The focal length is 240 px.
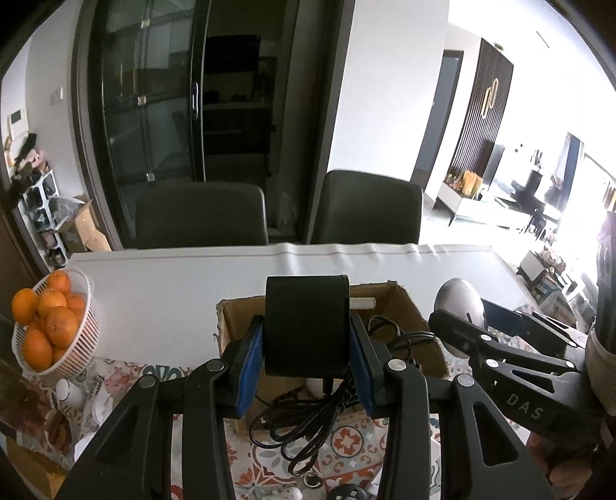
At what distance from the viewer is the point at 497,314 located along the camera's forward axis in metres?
0.139

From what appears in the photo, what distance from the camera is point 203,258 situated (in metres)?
0.508

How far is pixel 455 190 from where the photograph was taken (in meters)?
2.152

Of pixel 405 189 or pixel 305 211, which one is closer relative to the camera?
pixel 405 189

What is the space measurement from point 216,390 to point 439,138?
125.70 inches

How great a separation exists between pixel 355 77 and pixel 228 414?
1.361 m

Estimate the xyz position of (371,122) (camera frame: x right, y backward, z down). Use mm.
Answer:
(372, -1133, -785)

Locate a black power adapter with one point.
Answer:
(307, 325)

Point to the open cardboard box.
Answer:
[420,327]

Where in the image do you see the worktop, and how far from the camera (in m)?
(162, 292), 0.421 m

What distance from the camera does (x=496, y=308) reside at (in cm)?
14.1

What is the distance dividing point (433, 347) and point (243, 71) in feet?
10.423

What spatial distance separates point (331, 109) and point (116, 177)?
4.620 feet

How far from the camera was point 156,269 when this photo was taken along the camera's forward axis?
1.518 feet

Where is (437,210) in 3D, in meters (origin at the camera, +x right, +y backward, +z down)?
(1.610, -2.528, -0.625)

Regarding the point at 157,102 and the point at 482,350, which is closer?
the point at 482,350

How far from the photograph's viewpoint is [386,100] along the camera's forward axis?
3.424ft

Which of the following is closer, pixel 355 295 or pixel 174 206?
pixel 355 295

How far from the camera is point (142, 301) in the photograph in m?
0.394

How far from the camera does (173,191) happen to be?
51.2cm
